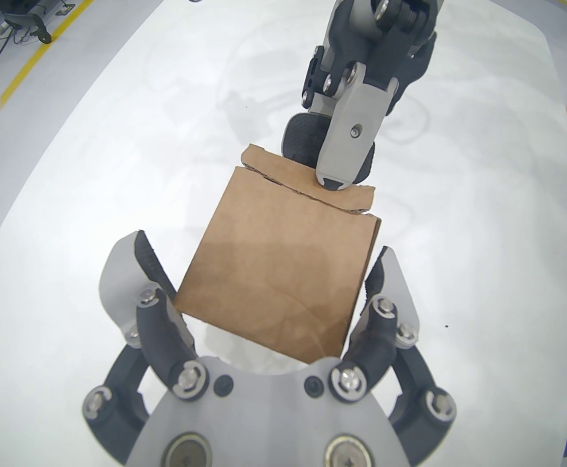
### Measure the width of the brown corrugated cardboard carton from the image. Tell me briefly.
Approximately 7.9 centimetres.

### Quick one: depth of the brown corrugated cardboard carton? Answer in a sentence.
It's roughly 9.8 centimetres from the lens.

